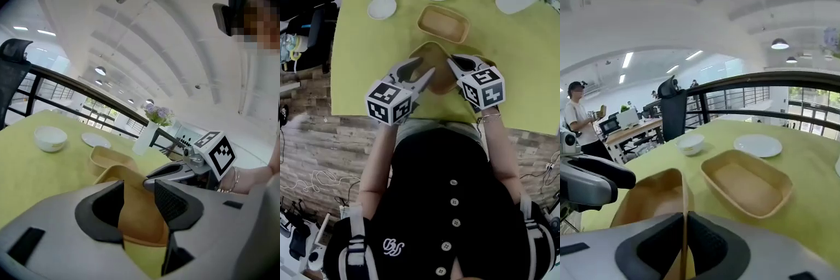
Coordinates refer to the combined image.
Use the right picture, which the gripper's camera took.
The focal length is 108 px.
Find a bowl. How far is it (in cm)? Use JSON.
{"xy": [691, 144], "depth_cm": 35.2}
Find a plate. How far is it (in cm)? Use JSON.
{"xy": [758, 145], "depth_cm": 29.7}
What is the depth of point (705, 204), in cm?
19.6
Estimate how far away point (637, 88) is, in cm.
407.1
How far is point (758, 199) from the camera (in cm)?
16.6
